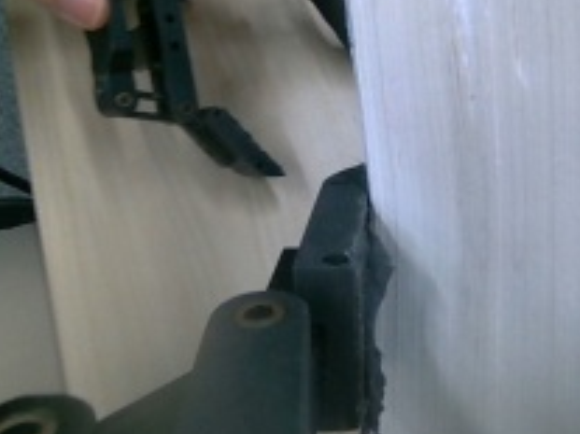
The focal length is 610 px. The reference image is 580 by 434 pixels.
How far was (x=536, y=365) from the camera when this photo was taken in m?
0.08

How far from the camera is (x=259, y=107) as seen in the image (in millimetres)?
296

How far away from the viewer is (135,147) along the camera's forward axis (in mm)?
290

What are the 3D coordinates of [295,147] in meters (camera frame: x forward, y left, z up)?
(0.286, -0.003, 0.033)

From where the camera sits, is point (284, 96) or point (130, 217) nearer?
point (130, 217)

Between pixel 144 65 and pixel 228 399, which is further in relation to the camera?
pixel 144 65

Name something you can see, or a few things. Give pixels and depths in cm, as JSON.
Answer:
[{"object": "page block", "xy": [491, 124], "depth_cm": 7.6}]

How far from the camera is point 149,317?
0.26m

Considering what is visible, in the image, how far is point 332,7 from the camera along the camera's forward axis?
0.911 ft

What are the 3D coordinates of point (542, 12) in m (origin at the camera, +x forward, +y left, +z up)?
(0.070, -0.031, 0.025)

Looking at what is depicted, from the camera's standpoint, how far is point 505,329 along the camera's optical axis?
8.0 centimetres

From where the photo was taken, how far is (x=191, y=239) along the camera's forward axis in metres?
0.27

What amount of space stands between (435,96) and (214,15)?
0.26m

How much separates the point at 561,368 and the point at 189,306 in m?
0.20

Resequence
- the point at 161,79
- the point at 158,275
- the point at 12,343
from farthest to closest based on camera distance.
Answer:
1. the point at 12,343
2. the point at 158,275
3. the point at 161,79

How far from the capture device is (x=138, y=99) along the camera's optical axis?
0.24 metres

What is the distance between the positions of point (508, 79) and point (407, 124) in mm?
16

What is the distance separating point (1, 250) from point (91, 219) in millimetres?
130
